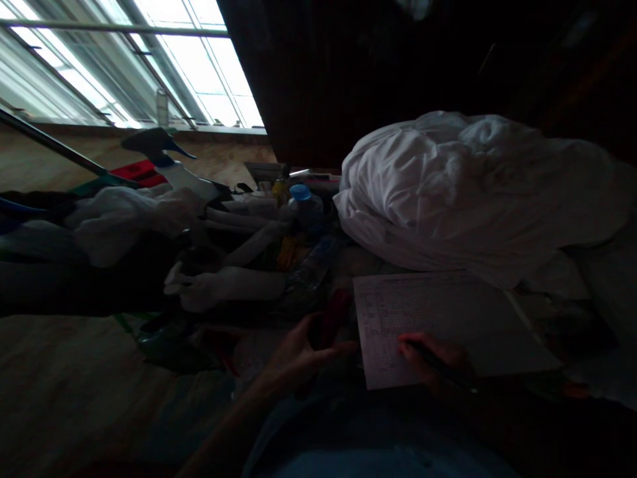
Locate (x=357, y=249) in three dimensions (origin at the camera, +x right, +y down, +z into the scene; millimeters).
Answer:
(91, 33, 471)

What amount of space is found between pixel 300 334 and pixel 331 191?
0.434 meters

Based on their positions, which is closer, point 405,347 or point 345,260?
point 405,347

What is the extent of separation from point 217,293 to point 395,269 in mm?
339

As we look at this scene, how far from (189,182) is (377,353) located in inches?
21.69

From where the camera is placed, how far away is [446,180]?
23.3cm

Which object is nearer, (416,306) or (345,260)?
(416,306)

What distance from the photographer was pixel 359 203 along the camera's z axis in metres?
0.401

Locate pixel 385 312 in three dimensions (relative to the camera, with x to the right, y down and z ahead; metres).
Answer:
(0.121, 0.173, 0.358)

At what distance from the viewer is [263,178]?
54.0 cm

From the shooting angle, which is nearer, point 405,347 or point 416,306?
point 405,347

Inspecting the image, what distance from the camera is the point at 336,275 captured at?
46.0 centimetres

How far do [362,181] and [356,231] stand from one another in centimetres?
12.1

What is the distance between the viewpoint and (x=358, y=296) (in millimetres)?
385

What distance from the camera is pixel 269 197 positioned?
19.31 inches

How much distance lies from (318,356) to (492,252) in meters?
0.331

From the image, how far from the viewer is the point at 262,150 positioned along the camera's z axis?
9.867 ft

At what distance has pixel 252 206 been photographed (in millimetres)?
481

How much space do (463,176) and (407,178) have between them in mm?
69

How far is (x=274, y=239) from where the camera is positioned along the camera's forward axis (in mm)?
475

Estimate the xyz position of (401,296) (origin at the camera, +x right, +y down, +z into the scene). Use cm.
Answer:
(15.8, 14.5, 37.4)
